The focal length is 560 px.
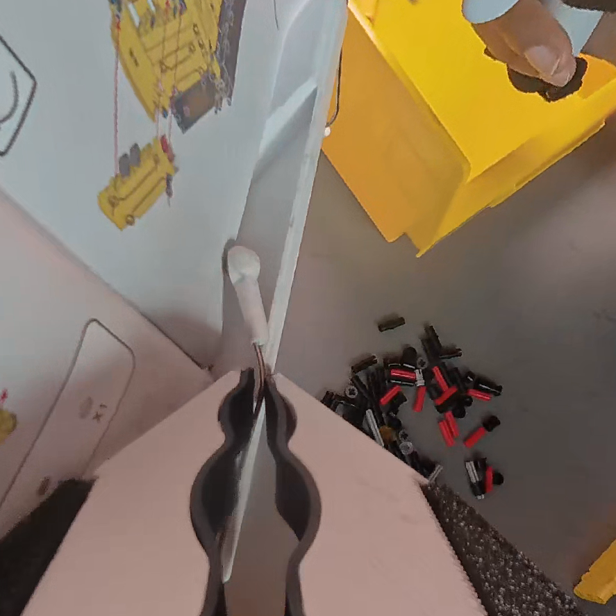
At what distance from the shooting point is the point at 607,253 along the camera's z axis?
41.5 cm

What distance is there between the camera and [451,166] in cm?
28.1

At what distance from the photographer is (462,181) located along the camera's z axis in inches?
10.96

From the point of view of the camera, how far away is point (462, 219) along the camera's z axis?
1.070 ft

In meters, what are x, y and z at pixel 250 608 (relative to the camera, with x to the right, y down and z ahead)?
(-0.032, 0.166, 0.279)

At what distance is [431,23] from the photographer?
42.1 centimetres

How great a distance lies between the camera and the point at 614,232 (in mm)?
422

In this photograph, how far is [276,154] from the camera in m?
0.170

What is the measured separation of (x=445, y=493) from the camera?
3.61 inches

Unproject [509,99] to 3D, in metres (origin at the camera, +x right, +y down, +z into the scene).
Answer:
(0.129, -0.128, 0.422)

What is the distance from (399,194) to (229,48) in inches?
8.00

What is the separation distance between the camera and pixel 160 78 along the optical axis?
0.108 m

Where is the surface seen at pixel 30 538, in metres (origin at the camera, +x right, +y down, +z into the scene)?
(-0.042, 0.034, 0.075)
